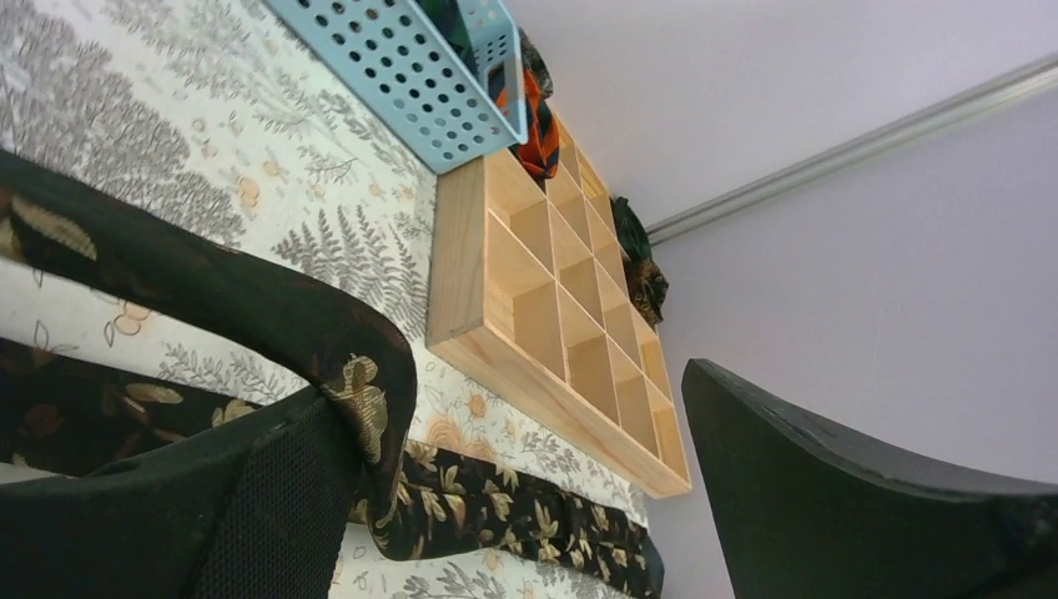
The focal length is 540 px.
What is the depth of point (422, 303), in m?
0.387
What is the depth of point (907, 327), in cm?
64.8
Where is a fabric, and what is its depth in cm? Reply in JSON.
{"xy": [442, 504], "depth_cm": 31.0}
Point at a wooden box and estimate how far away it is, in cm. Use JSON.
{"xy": [538, 327], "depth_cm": 47.6}
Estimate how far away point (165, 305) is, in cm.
10.4
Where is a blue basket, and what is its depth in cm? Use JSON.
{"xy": [372, 38], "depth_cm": 36.5}
